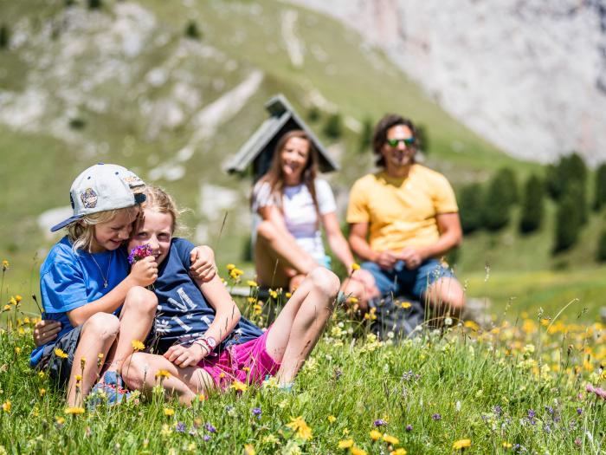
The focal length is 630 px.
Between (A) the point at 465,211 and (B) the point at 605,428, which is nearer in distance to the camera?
(B) the point at 605,428

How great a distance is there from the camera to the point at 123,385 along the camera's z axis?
13.1ft

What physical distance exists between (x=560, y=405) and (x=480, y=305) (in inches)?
500

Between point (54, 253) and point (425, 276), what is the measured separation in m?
4.34

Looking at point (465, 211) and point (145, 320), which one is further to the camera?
point (465, 211)

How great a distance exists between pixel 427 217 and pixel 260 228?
6.99 ft

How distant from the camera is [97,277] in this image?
174 inches

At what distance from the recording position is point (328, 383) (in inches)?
156

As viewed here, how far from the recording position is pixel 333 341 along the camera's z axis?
17.2 feet

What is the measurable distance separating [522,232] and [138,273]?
78923 millimetres

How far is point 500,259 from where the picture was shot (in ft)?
245

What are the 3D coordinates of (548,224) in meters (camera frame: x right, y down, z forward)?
(29.84, -0.32, 76.94)

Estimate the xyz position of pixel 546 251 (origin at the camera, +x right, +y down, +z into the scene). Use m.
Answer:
(28.52, 2.84, 74.06)

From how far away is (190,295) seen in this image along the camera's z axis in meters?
4.68

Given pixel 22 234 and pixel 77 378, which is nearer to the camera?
pixel 77 378

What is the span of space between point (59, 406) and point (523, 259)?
75.6 m

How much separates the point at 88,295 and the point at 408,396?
7.40 feet

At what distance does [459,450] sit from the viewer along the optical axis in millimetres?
3426

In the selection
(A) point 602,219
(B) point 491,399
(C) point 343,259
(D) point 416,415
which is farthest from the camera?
(A) point 602,219

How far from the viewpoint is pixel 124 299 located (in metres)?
4.20

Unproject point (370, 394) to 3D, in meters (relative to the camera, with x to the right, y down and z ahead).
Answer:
(0.42, 1.03, 3.92)

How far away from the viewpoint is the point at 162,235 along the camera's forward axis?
464 cm

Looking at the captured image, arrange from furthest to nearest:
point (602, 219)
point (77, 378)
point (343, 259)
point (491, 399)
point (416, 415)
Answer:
point (602, 219) → point (343, 259) → point (491, 399) → point (416, 415) → point (77, 378)
